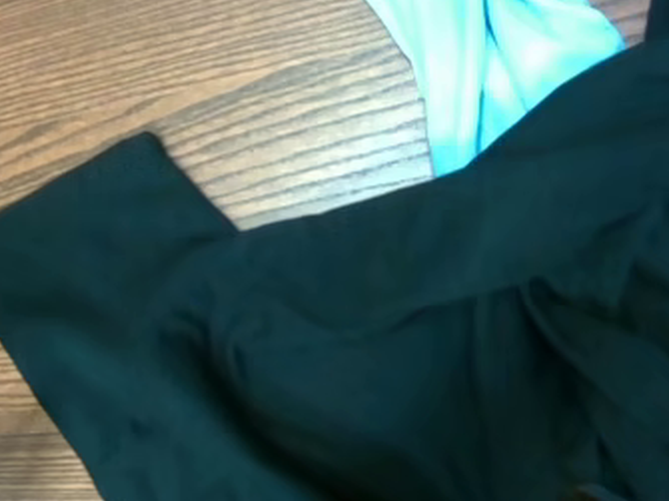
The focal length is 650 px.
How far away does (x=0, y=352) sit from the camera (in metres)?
0.388

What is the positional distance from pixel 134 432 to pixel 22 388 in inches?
3.29

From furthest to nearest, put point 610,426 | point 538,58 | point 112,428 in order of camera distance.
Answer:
point 112,428 > point 538,58 > point 610,426

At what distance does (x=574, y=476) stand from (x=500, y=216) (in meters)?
0.132

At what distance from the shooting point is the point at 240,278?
0.358m

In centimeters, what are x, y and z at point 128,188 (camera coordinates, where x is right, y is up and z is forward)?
(-12.3, 3.7, 37.5)

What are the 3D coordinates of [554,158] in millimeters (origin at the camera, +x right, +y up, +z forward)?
(102, 43, 323)

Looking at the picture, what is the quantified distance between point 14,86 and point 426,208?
26.8 cm

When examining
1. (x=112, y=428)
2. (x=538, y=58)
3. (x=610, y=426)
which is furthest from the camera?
(x=112, y=428)

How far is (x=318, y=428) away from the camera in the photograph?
35.0cm

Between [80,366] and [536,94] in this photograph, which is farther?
[80,366]

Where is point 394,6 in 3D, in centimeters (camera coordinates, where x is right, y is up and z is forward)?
(3.0, 12.9, 35.7)

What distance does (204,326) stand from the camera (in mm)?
359

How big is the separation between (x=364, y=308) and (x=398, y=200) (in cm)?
5.9

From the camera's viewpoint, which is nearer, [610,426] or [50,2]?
[610,426]

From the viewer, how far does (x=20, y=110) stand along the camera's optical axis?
39.3 cm

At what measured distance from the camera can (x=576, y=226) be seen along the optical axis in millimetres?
324

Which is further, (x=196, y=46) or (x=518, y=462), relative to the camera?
(x=196, y=46)

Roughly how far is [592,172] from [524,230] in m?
0.039

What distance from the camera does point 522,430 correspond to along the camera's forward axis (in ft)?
1.097

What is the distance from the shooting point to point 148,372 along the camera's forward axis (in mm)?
357

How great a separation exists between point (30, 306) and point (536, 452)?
0.301 m

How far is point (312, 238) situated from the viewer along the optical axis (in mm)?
356
